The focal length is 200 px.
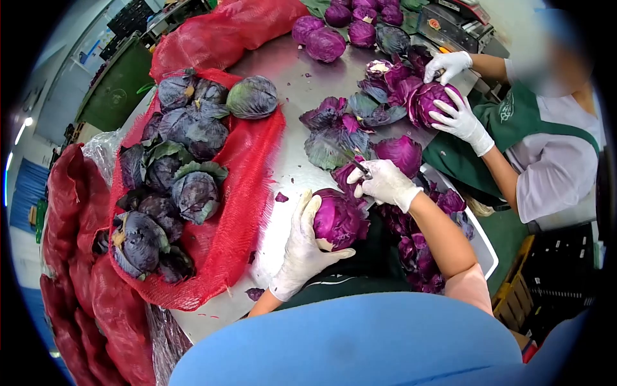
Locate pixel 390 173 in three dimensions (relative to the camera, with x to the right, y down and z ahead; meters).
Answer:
(0.141, -0.039, 0.321)

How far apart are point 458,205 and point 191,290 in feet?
2.88

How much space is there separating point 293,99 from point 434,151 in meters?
0.48

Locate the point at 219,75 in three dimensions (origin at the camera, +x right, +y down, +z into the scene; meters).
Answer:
(-0.266, -0.357, 0.464)

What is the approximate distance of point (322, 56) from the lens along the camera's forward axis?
0.52 m

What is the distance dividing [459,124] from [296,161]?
0.43 meters

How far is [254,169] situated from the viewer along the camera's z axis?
470 millimetres

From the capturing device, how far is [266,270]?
460mm

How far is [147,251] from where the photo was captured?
12.76 inches

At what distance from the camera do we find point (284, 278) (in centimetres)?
33.9

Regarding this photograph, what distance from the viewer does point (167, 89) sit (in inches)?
15.72

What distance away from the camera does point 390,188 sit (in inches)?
12.41

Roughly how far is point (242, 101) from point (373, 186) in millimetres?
383

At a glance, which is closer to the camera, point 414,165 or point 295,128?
point 414,165

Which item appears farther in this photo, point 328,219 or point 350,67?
point 350,67

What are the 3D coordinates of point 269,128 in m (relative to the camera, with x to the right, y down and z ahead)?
(-0.108, -0.181, 0.506)

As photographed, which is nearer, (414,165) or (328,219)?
(328,219)

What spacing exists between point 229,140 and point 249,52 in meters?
0.48

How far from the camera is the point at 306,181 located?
1.619 feet

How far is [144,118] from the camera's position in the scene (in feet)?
1.48

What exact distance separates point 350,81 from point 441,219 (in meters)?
0.47

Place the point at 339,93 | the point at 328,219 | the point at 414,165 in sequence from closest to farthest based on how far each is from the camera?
1. the point at 328,219
2. the point at 414,165
3. the point at 339,93

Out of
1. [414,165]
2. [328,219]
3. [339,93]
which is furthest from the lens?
[339,93]
